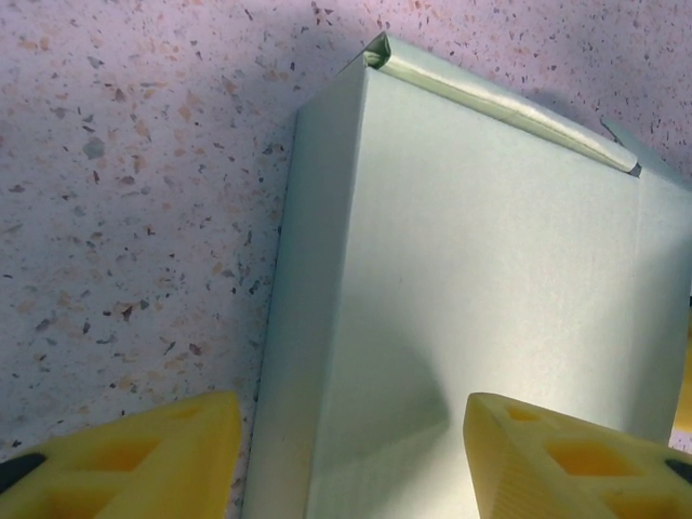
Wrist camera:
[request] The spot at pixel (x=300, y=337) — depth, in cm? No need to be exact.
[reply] 10 centimeters
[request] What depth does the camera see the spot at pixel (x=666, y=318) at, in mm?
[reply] 145 millimeters
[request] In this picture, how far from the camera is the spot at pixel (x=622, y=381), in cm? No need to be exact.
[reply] 13 centimeters
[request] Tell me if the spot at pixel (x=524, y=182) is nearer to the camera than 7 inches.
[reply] yes
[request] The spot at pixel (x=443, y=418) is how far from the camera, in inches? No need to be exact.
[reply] 4 inches
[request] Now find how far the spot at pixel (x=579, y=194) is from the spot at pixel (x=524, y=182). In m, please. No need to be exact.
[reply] 0.02 meters
